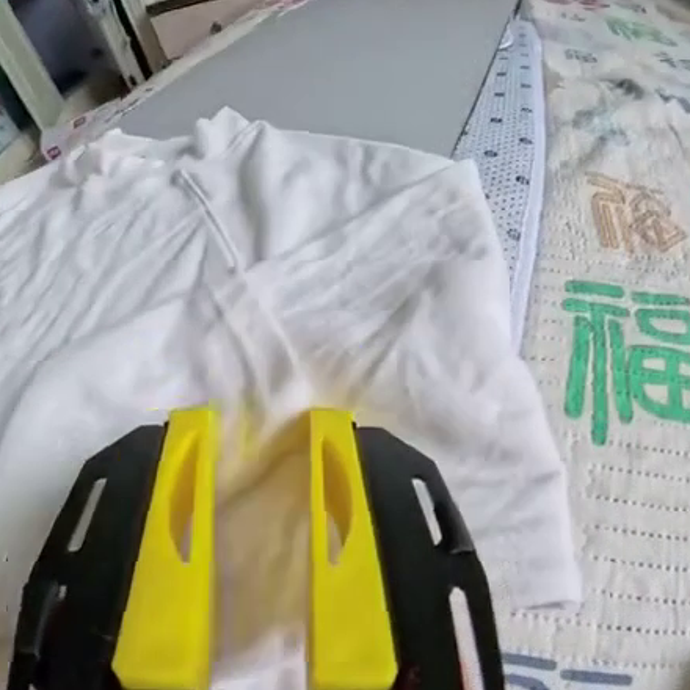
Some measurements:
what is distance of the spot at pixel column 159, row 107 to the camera About 0.630 metres.
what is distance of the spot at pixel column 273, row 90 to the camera About 0.578 metres.
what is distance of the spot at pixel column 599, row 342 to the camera About 0.268 metres.
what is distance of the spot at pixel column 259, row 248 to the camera About 0.328 metres.
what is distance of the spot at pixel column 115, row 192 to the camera About 0.434 metres.
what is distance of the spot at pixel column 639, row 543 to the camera About 0.192 metres.
